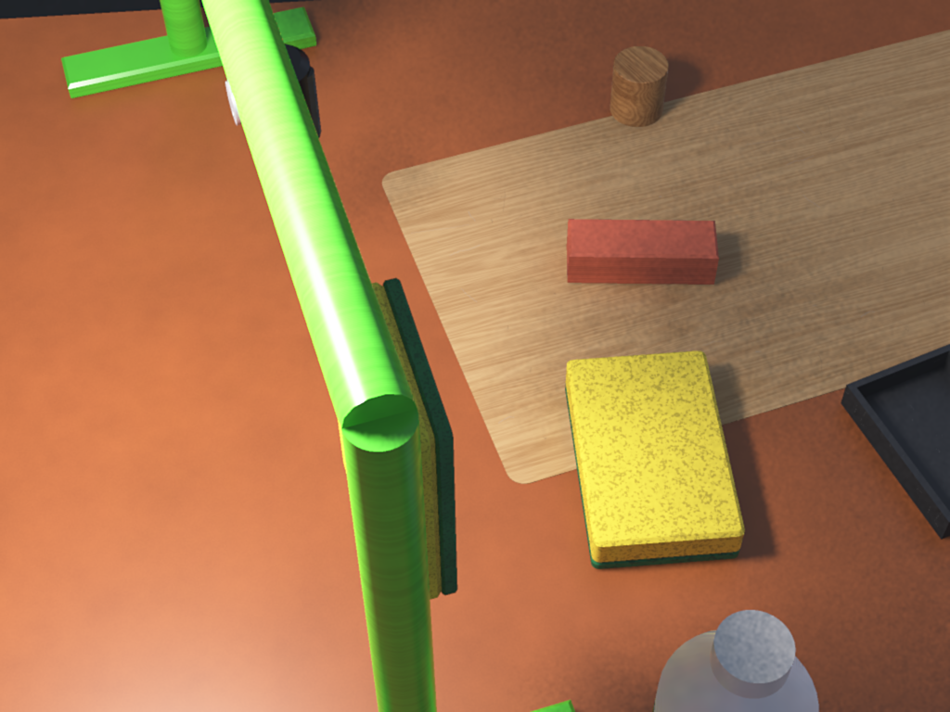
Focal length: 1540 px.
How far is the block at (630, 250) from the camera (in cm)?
86.2
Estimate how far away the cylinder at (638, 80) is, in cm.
94.3
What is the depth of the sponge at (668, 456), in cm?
79.1
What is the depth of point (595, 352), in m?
0.85
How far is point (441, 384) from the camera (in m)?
0.84
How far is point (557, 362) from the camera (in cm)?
84.5
